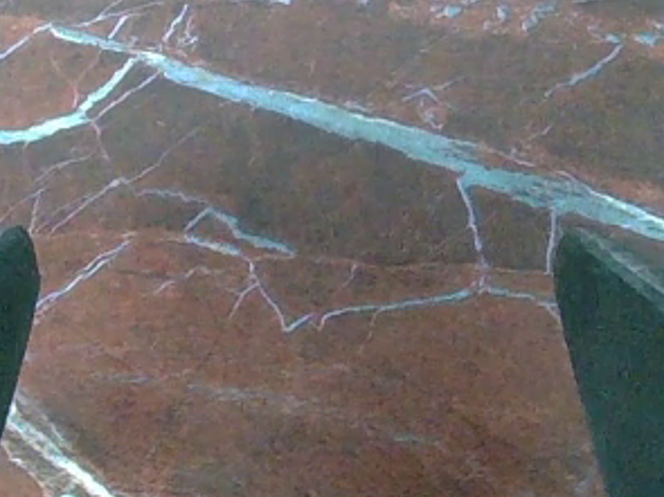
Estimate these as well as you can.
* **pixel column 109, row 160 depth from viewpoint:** 20 cm
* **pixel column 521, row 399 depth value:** 19 cm
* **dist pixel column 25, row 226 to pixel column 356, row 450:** 9 cm
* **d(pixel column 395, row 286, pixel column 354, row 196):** 2 cm
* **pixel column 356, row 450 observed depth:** 18 cm
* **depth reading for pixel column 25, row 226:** 20 cm
